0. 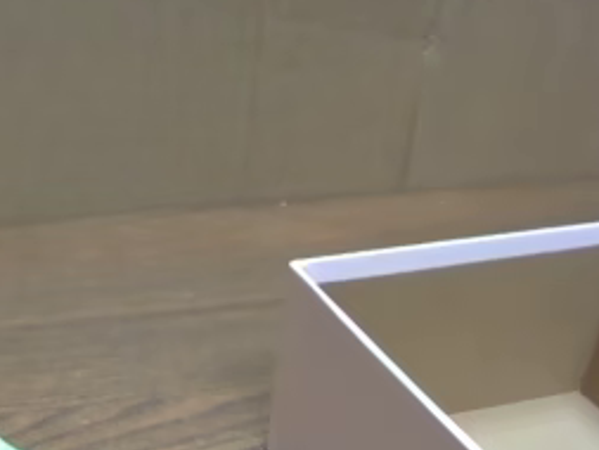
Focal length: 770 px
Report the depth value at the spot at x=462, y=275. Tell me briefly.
It's roughly 0.376 meters from the lens.

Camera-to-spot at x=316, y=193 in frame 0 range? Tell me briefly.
Close to 0.680 meters.

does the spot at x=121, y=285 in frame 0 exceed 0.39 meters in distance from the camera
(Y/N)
Y

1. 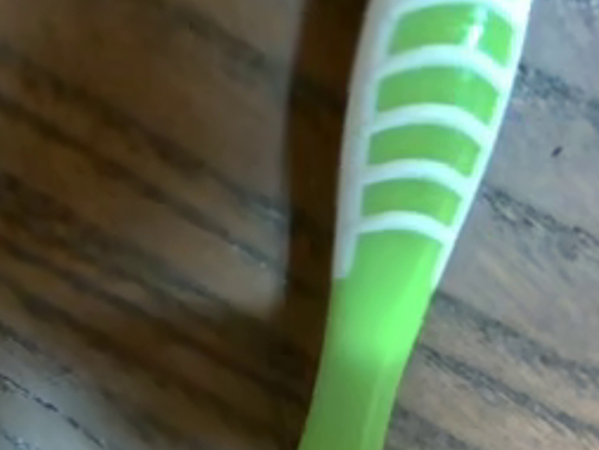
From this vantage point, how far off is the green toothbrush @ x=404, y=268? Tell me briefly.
Its depth is about 0.080 meters.

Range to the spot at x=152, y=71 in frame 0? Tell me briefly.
0.583 meters.

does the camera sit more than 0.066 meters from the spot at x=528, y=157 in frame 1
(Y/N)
Y

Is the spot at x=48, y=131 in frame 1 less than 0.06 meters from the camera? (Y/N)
N

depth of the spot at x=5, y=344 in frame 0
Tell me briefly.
About 0.428 meters from the camera.

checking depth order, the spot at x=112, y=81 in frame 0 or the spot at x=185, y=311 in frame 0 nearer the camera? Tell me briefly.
The closer one is the spot at x=185, y=311 in frame 0.

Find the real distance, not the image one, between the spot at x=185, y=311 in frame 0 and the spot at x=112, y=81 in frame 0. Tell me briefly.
Around 0.196 meters.

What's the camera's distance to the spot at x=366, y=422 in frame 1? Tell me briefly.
Roughly 0.084 meters.

